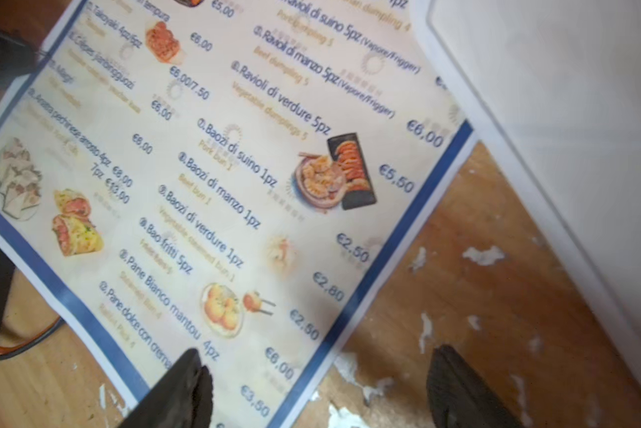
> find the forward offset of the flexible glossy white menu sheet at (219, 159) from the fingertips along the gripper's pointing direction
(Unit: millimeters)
Something like 73 mm.
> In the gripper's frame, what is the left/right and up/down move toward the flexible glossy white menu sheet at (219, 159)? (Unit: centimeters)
It's 5 cm to the left and 3 cm up.
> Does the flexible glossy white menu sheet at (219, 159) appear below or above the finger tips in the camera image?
In the camera image, the flexible glossy white menu sheet at (219, 159) is above the finger tips.
